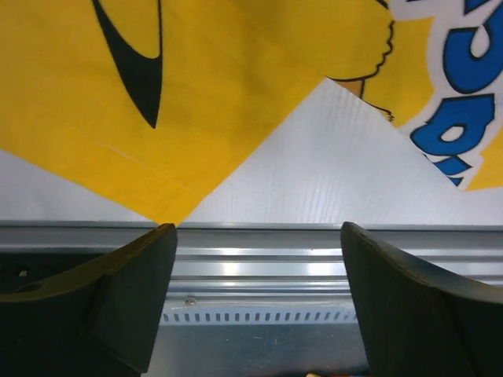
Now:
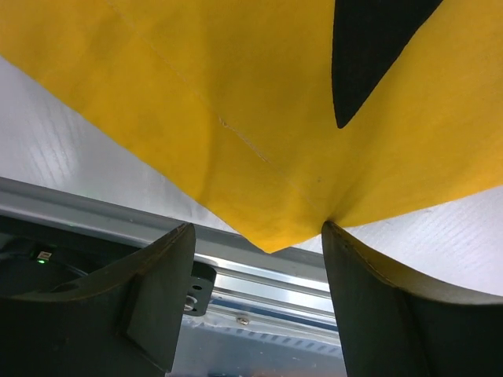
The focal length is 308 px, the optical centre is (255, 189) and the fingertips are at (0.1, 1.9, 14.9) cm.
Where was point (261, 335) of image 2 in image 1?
[210, 314]
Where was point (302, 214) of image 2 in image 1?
[175, 192]
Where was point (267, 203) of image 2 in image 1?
[150, 188]
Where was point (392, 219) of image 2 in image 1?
[228, 179]
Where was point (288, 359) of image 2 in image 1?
[250, 340]
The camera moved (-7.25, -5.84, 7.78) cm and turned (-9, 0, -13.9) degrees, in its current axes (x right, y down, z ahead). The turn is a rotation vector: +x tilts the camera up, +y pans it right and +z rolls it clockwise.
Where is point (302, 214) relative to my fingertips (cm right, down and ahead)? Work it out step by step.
In image 1: (175, 192)
Lens distortion: small
Without the rotation = (175, 192) rotated by (9, 0, 13.9) degrees = (181, 124)
Shift in x = 181 - 302 = -121 px
Pixels from centre = 181 - 255 = -74 px
Depth = (focal length × move right - pixels from centre × move ahead) / shift = (308 × (-7.25) - (-74) × 7.78) / (-121) = (-2233 - (-575.72)) / (-121) = -1657.28 / (-121) = 13.7 cm
Right of the camera = (x - centre x) × depth / focal length = (302 - 255) × 13.7 / 308 = 2.1 cm
Down from the camera = (y - centre y) × depth / focal length = (214 - 189) × 13.7 / 308 = 1.1 cm
From the fingertips = (right, down, depth) - fingertips = (2.1, 1.1, 13.7) - (0.1, 1.9, 14.9) = (2.0, -0.8, -1.2) cm
Is that point where the fingertips would close? maybe
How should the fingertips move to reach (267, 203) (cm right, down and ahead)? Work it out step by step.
In image 1: (150, 188)
Lens distortion: small
Without the rotation = (150, 188) rotated by (9, 0, 13.9) degrees = (157, 114)
Shift in x = 157 - 267 = -110 px
Pixels from centre = 157 - 255 = -98 px
Depth = (focal length × move right - pixels from centre × move ahead) / shift = (308 × (-7.25) - (-98) × 7.78) / (-110) = (-2233 - (-762.44)) / (-110) = -1470.56 / (-110) = 13.4 cm
Right of the camera = (x - centre x) × depth / focal length = (267 - 255) × 13.4 / 308 = 0.5 cm
Down from the camera = (y - centre y) × depth / focal length = (203 - 189) × 13.4 / 308 = 0.6 cm
From the fingertips = (right, down, depth) - fingertips = (0.5, 0.6, 13.4) - (0.1, 1.9, 14.9) = (0.4, -1.3, -1.5) cm
Is that point where the fingertips would close? no
